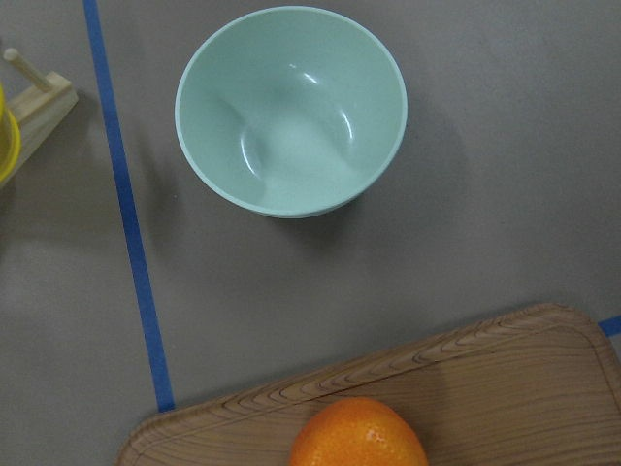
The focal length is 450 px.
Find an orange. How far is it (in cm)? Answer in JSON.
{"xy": [359, 431], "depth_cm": 21.0}
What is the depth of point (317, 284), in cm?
29.1
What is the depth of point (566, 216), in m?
0.297
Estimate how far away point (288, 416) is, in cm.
25.9
